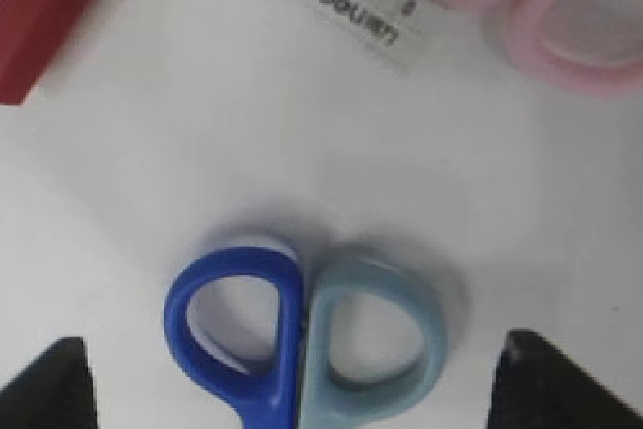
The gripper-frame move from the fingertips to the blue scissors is 0.2 cm to the right, 3.2 cm down and 2.7 cm forward.
